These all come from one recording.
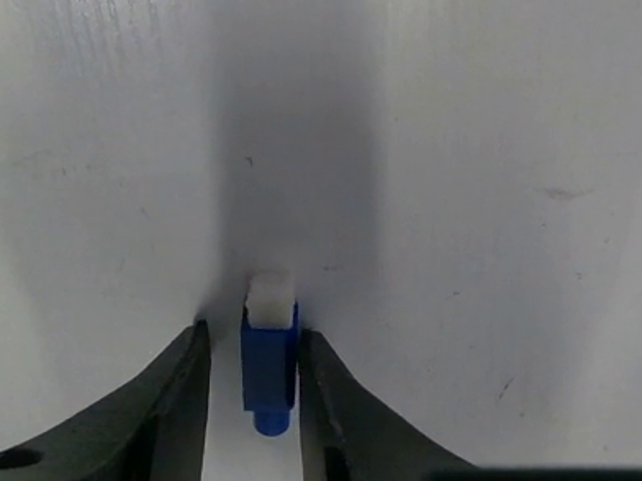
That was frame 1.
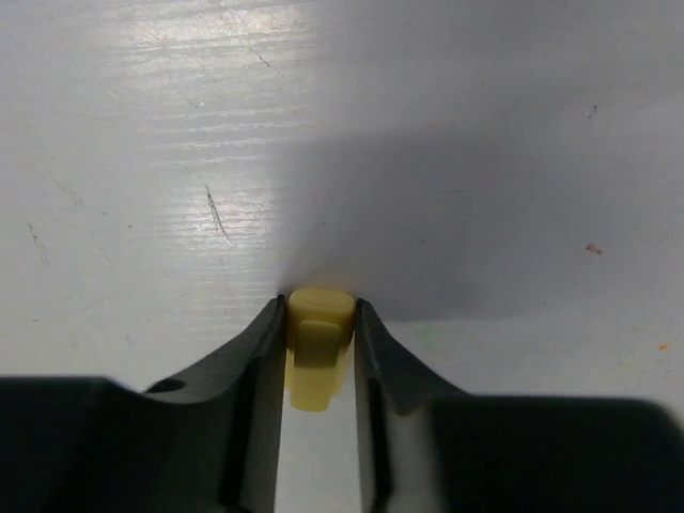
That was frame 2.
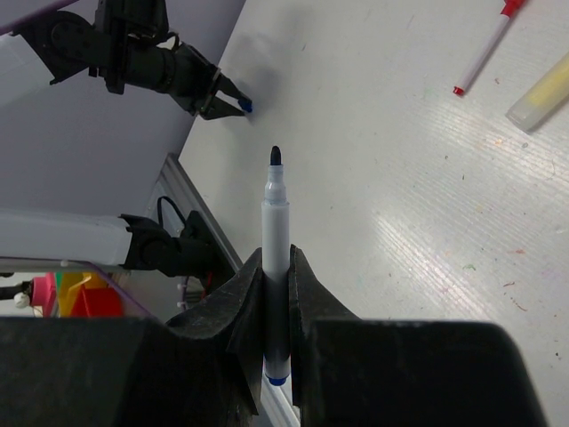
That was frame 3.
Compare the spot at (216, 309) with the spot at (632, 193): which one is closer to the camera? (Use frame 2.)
Between the spot at (632, 193) and the spot at (216, 309), the nearer to the camera turns out to be the spot at (632, 193).
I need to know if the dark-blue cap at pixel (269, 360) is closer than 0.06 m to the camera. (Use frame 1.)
no
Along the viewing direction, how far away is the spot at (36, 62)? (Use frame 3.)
By my estimate, the spot at (36, 62) is 0.357 m from the camera.
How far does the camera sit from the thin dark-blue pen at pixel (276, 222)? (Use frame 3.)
The image puts the thin dark-blue pen at pixel (276, 222) at a depth of 0.108 m.
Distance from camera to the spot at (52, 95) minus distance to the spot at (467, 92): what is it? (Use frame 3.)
Depth-wise, the spot at (52, 95) exceeds the spot at (467, 92) by 0.273 m.
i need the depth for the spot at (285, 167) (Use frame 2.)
The spot at (285, 167) sits 0.128 m from the camera.
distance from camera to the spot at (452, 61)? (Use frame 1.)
The camera sees the spot at (452, 61) at a depth of 0.120 m.
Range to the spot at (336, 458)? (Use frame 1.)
The z-distance from the camera to the spot at (336, 458) is 0.075 m.
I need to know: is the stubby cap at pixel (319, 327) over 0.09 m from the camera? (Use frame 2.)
yes
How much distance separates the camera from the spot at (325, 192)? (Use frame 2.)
The distance between the camera and the spot at (325, 192) comes out to 0.132 m.
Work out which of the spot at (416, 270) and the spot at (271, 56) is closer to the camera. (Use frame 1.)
Of the spot at (416, 270) and the spot at (271, 56), nearest the camera position is the spot at (271, 56).
